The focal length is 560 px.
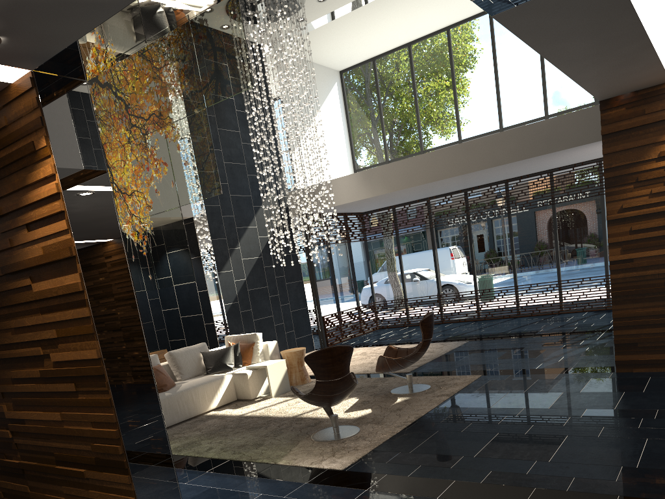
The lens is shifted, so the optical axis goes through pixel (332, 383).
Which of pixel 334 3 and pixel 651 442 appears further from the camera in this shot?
pixel 334 3

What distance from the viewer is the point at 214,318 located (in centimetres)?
956

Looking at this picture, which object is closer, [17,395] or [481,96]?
[17,395]

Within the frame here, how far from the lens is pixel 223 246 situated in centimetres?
974

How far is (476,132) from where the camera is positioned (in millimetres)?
11396

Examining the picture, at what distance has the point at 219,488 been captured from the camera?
181 inches

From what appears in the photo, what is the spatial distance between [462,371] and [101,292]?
533 centimetres

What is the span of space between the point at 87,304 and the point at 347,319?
9790mm

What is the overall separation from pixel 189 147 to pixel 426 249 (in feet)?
30.5

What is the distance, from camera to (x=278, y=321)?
1090 cm

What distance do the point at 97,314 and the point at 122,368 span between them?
33cm

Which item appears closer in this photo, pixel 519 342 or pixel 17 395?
pixel 17 395

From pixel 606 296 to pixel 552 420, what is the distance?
23.2 ft

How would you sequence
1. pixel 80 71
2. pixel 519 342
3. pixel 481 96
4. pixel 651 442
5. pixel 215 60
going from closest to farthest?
pixel 80 71, pixel 215 60, pixel 651 442, pixel 519 342, pixel 481 96

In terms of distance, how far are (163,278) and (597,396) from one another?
163 inches

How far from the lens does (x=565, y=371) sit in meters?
6.59

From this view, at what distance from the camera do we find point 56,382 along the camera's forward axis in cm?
346

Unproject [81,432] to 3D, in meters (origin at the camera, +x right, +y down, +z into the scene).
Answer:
(-1.52, 0.29, 3.40)

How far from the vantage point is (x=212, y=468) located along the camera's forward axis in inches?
202

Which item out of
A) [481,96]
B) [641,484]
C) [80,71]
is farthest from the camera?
[481,96]

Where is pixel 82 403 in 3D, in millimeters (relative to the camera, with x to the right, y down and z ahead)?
(-1485, 117, 3330)

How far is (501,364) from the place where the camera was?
7.55 metres

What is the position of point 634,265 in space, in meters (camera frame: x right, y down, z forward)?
(3.12, -1.23, 5.79)
